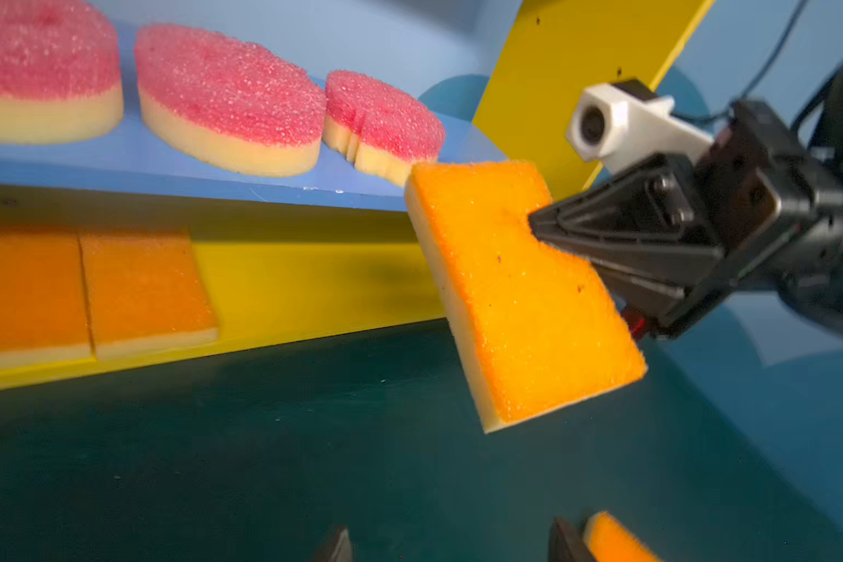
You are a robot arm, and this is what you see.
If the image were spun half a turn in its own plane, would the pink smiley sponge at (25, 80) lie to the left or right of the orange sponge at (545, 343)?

right

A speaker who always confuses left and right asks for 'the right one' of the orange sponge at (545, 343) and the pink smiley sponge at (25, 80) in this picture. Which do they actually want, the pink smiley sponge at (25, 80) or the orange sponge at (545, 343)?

the pink smiley sponge

